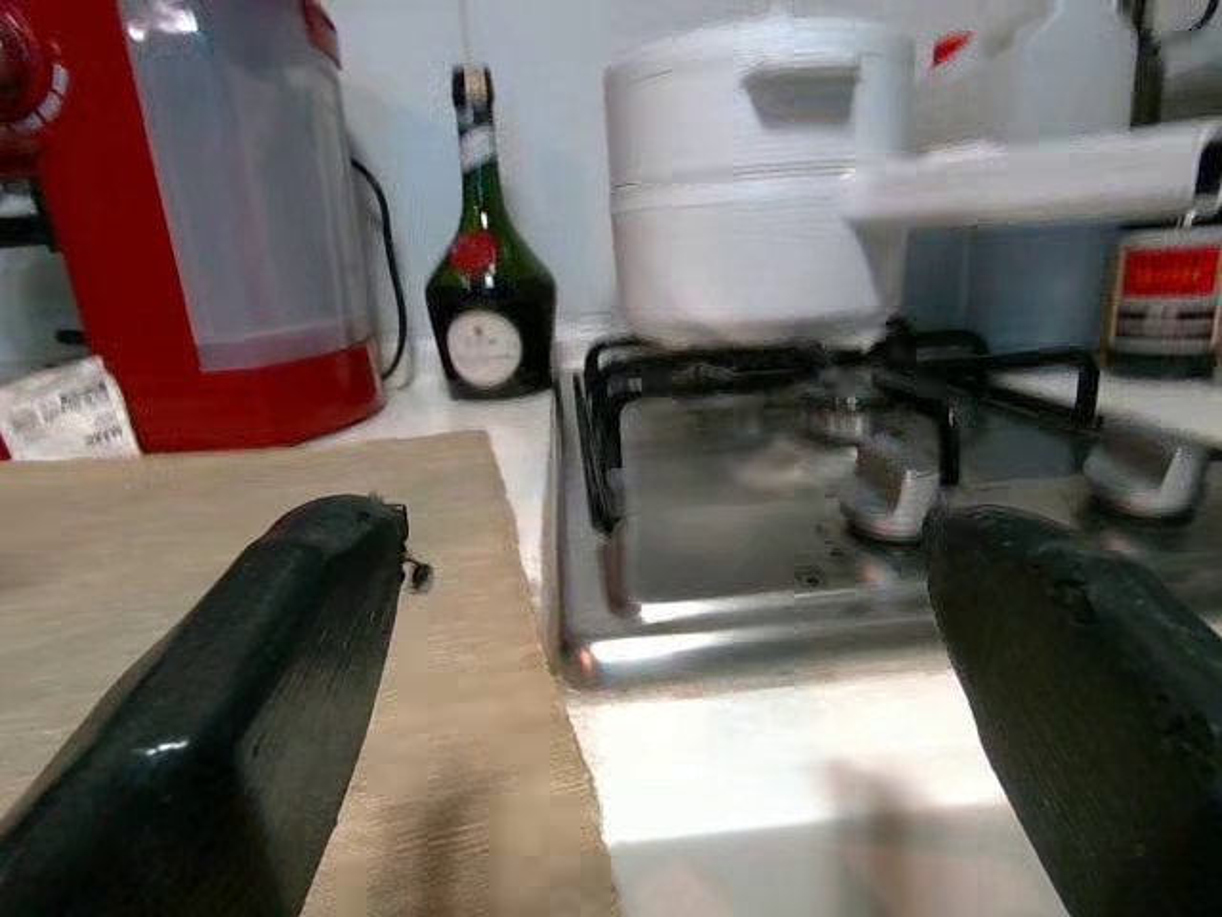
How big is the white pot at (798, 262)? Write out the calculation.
True size ≈ 16.5 cm
Edge pixels: (617, 262), (902, 262)
Size in pixels = 902 − 617 = 285 px
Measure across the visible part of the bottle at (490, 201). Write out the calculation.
True size ≈ 22.3 cm
Edge pixels: (490, 73), (490, 398)
Size in pixels = 398 − 73 = 325 px
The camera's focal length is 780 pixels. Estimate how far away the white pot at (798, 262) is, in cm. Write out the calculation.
Distance = focal length × true size ÷ size in pixels = 780 × 16.5 ÷ 285 = 45.2 cm
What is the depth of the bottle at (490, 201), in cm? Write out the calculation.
Distance = focal length × true size ÷ size in pixels = 780 × 22.3 ÷ 325 = 53.5 cm
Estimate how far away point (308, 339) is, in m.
0.472
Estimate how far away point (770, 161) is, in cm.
40.6
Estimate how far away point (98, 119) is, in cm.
40.4
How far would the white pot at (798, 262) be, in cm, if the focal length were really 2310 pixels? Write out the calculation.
Distance = focal length × true size ÷ size in pixels = 2310 × 16.5 ÷ 285 = 133.7 cm
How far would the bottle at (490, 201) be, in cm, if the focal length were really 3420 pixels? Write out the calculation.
Distance = focal length × true size ÷ size in pixels = 3420 × 22.3 ÷ 325 = 234.7 cm
